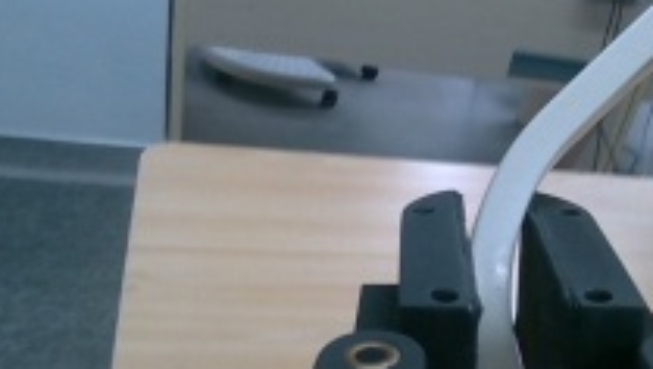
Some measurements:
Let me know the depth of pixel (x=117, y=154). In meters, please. 1.602
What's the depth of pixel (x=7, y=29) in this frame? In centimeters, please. 144.3
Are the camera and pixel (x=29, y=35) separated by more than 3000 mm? no
